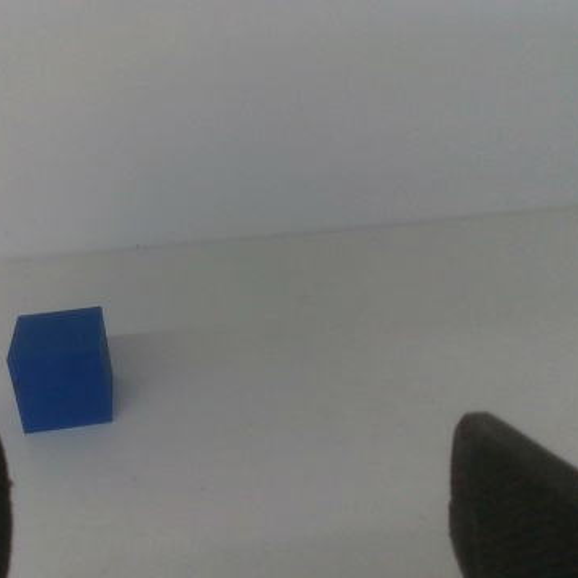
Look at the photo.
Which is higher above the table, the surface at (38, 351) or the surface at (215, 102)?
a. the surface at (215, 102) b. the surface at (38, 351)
a
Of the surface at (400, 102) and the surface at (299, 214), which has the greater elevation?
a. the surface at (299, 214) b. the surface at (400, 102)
b
